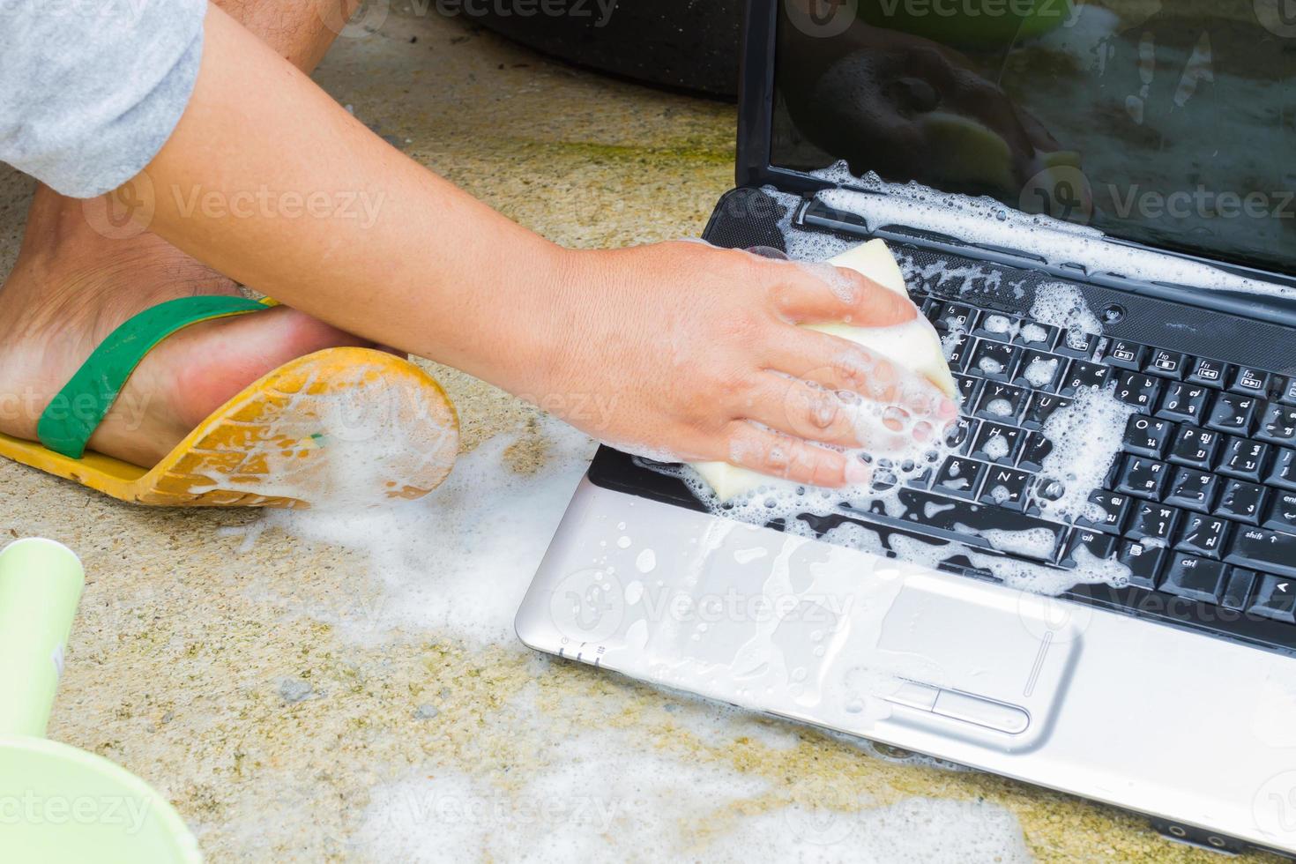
The distance from the camera to the black keyboard key near (963, 521) is 619 mm.
The range from the camera to the green sandal strap near (119, 367) is 695 mm.
Measured from the camera, point (542, 451) is 722 mm away.
In this image, the depth of the touchpad near (976, 657) is roughly 595 mm.
The range from the camera to point (189, 586) is 662 mm.
The picture puts point (923, 20) at a depth of 655 mm.
